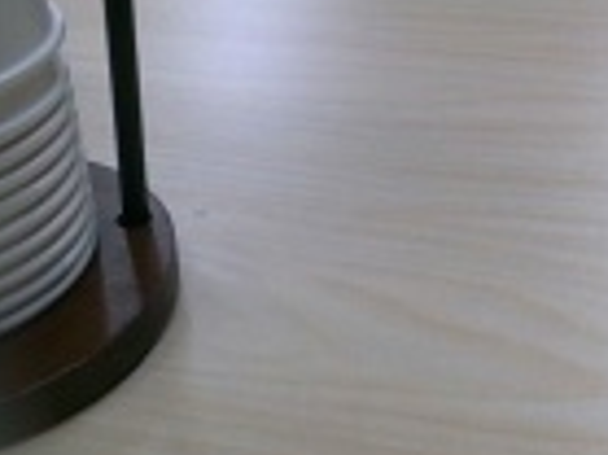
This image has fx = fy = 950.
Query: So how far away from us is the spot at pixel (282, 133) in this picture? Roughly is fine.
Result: The depth is 294 mm.
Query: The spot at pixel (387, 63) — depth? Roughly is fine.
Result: Looks like 338 mm.
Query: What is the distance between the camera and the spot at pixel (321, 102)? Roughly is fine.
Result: Close to 312 mm.
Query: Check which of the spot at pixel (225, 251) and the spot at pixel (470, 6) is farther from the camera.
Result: the spot at pixel (470, 6)
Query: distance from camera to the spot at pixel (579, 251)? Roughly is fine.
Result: Somewhere near 235 mm.
